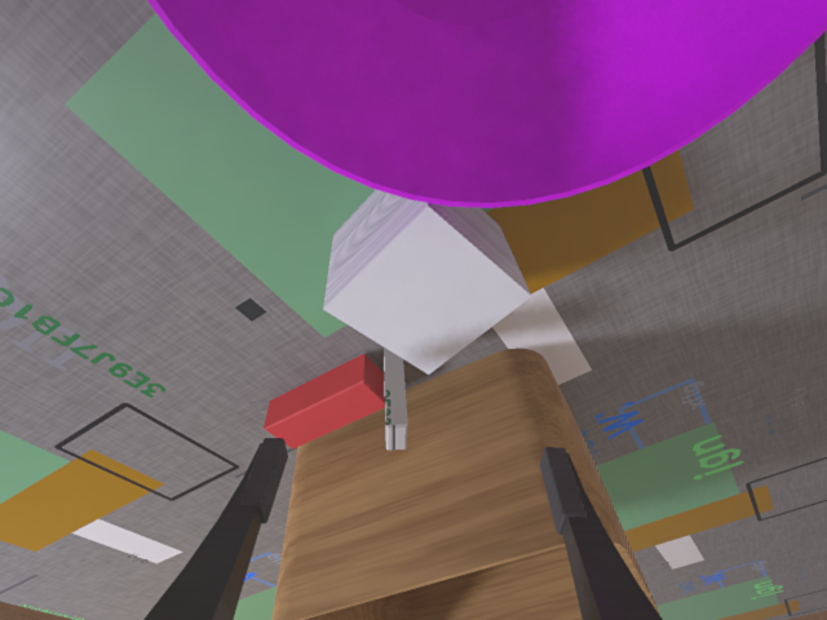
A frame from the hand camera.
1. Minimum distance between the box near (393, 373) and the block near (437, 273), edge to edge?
2 cm.
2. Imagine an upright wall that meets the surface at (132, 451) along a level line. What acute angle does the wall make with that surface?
90 degrees.
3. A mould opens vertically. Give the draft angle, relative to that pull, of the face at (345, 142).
13 degrees.
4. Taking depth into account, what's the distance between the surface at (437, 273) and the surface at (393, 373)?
6 cm.
